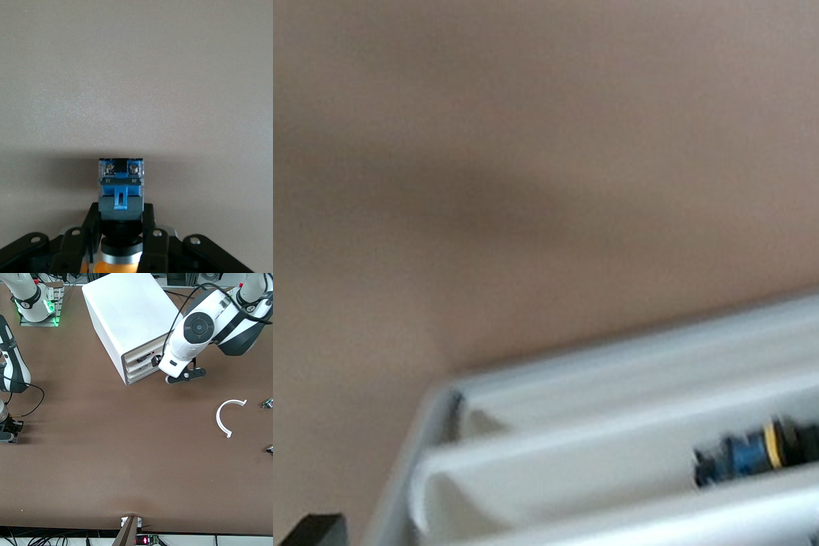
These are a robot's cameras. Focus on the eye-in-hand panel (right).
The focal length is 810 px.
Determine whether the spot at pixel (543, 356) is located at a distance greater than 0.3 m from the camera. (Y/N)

Y

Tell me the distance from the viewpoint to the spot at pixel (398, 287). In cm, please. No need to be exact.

42 cm

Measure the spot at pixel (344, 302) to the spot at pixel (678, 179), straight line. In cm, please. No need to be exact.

18 cm

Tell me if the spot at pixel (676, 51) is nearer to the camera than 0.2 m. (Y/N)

N

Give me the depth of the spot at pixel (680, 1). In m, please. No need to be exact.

0.34 m

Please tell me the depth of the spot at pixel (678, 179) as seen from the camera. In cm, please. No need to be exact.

38 cm

